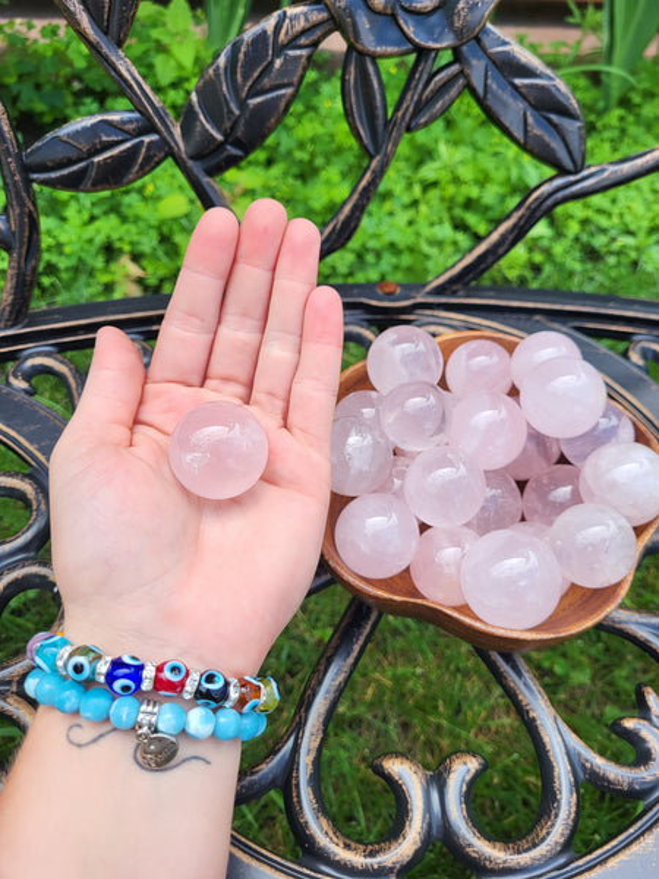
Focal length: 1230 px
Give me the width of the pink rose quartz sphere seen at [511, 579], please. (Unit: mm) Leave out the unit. 40
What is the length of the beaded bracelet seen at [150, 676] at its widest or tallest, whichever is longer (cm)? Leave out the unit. 9.1
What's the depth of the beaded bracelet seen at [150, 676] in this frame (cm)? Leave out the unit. 43.5
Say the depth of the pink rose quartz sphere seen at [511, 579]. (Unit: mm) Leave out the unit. 468
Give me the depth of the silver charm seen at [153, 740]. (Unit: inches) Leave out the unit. 17.0
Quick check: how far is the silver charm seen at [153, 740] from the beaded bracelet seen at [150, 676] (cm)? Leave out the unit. 2.2
